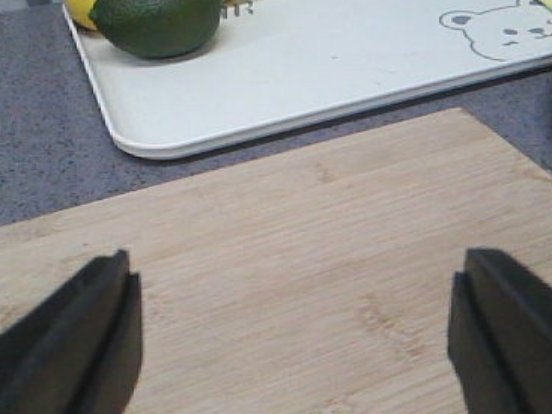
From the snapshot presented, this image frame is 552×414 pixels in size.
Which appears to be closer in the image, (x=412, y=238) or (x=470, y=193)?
(x=412, y=238)

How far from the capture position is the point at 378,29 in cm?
52.9

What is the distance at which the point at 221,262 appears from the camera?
31.7cm

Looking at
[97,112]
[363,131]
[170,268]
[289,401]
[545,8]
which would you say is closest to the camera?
[289,401]

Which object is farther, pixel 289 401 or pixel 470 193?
pixel 470 193

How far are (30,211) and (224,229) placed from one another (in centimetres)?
10.9

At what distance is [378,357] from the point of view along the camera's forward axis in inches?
10.74

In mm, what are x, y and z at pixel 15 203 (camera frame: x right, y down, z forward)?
(-132, -2, 383)

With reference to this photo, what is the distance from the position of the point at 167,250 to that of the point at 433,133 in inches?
6.10

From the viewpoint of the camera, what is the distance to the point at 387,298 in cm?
29.6

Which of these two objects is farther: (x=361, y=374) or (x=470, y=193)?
(x=470, y=193)

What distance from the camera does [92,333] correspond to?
0.101 m

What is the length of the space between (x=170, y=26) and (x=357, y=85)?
5.00 inches

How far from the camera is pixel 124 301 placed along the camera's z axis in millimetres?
115

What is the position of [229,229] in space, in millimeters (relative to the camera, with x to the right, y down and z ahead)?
(-21, 10, 334)

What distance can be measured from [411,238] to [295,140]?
0.115 meters

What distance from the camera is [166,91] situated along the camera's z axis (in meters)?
0.469

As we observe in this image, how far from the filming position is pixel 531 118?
0.425m

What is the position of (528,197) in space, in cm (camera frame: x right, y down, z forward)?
(11.6, -0.4, 33.9)

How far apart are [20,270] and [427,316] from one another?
0.169 m

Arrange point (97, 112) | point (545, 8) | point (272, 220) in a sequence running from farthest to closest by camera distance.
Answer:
point (545, 8)
point (97, 112)
point (272, 220)

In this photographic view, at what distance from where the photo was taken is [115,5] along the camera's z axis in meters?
0.470

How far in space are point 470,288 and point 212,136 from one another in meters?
0.298
